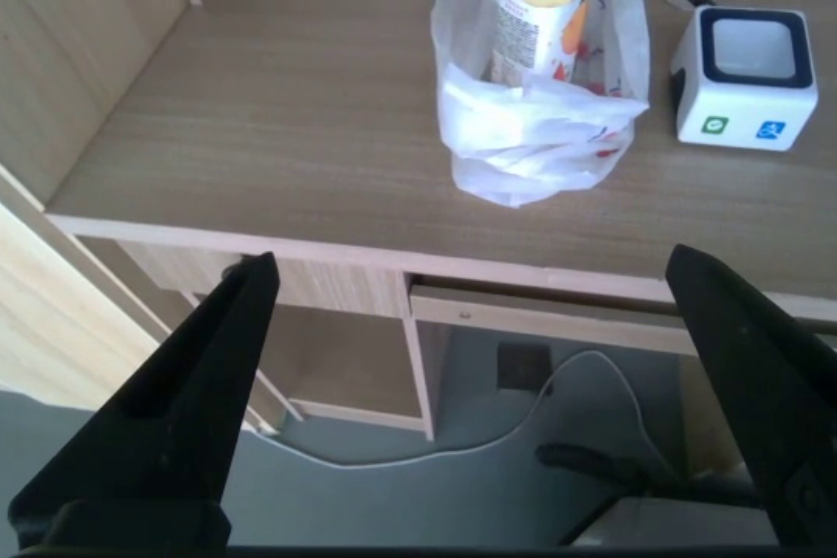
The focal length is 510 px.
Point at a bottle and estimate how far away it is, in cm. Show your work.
Location: (527, 30)
Opposite edges: (495, 43), (578, 43)
Apparent span = 578 - 495 = 83 px
Real span ≈ 6.6 cm
Distance = focal length * real span / apparent span = 510 * 6.6 / 83 = 40.6 cm
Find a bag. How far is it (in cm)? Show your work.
Location: (538, 137)
Opposite edges: (439, 103), (647, 103)
Apparent span = 647 - 439 = 208 px
Real span ≈ 15.7 cm
Distance = focal length * real span / apparent span = 510 * 15.7 / 208 = 38.5 cm
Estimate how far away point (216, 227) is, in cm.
42.3
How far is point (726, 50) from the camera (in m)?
0.424
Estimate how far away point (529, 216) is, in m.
0.417
